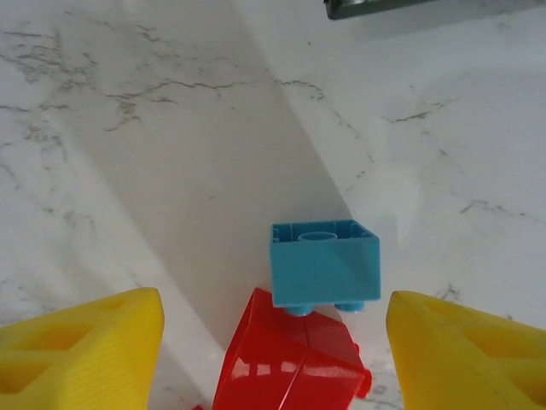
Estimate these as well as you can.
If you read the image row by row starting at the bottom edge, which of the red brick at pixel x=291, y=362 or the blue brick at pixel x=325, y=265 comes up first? the red brick
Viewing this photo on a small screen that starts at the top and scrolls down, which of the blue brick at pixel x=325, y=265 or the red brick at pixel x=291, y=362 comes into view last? the red brick
